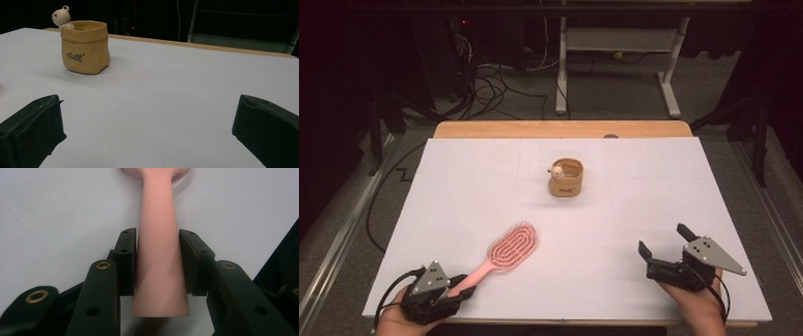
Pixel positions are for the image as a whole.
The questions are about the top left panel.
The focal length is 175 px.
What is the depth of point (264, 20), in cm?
135.4
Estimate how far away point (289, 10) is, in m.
1.26
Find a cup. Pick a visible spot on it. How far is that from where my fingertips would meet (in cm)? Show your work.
Where the fingertips would meet: at (146, 105), depth: about 11.2 cm
Cup: at (84, 47), depth: about 27.8 cm
Ahead = object depth - fingertip depth = 27.8 - 11.2 = 16.6 cm
Right of the fingertips: about -8.6 cm
Down from the fingertips: about -8.4 cm
Total distance = sqrt(ahead^2 + right^2 + down^2) = sqrt(16.6^2 + (-8.6)^2 + (-8.4)^2) = 20.5 cm
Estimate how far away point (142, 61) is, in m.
0.35
